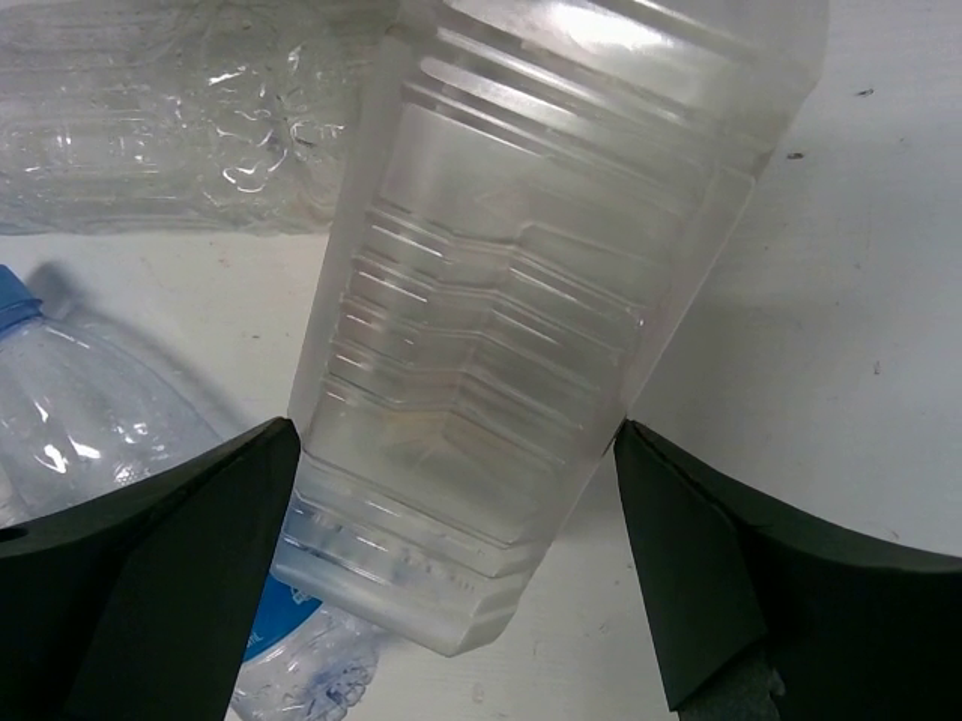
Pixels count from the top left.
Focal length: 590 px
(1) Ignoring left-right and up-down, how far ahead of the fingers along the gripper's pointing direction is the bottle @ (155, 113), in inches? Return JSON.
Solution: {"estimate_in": 4.3}
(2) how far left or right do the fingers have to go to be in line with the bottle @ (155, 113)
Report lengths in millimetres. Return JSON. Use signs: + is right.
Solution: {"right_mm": -104}
